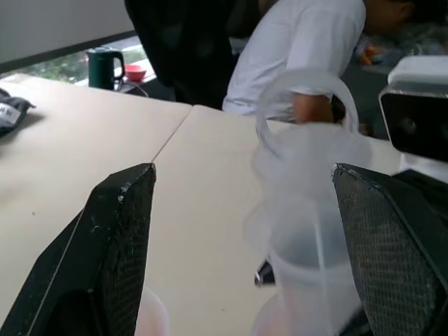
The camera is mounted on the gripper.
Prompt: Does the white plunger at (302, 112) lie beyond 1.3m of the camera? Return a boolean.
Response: false

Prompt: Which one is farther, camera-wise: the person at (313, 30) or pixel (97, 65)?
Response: pixel (97, 65)

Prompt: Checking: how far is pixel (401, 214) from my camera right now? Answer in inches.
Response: approx. 2.8in

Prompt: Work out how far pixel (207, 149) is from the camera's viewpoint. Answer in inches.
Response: approx. 22.3in

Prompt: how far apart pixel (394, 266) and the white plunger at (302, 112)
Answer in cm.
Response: approx. 82.1cm

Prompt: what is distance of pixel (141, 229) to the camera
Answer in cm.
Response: approx. 8.7cm

